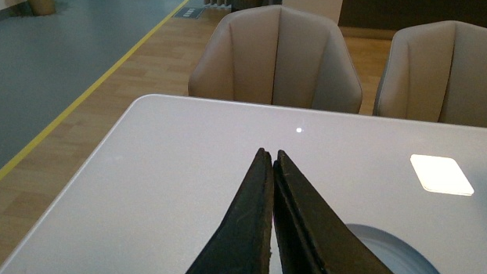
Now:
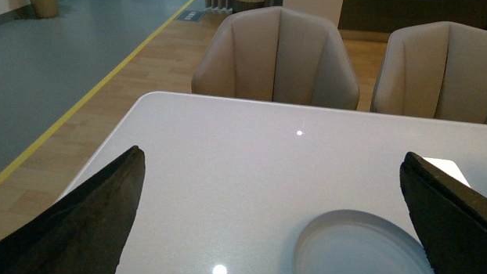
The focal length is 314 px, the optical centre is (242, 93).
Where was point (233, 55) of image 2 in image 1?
[232, 55]
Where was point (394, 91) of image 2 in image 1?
[398, 93]
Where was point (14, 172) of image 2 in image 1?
[9, 173]
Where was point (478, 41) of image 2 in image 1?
[485, 41]
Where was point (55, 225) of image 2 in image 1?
on the gripper
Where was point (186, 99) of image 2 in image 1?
[182, 102]
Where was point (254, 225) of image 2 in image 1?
hidden
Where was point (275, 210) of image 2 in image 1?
hidden
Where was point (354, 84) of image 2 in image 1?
[356, 85]
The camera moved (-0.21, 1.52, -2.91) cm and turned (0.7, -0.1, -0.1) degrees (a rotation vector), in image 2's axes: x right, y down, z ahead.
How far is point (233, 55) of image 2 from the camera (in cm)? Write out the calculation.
In image 1: (232, 55)
Lens distortion: small
Corrected for the turn = (232, 55) rotated by (-0.7, 0.1, 0.1) degrees = (233, 59)
Shift in y = 59 - 55 = 4 px, too small to triangulate
Depth ≈ 91.7 cm
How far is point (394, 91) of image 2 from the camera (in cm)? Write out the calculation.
In image 1: (398, 93)
Lens distortion: small
Corrected for the turn = (398, 93) rotated by (-0.7, 0.1, 0.1) degrees = (399, 97)
Shift in y = 97 - 91 = 6 px, too small to triangulate
Depth ≈ 84.1 cm
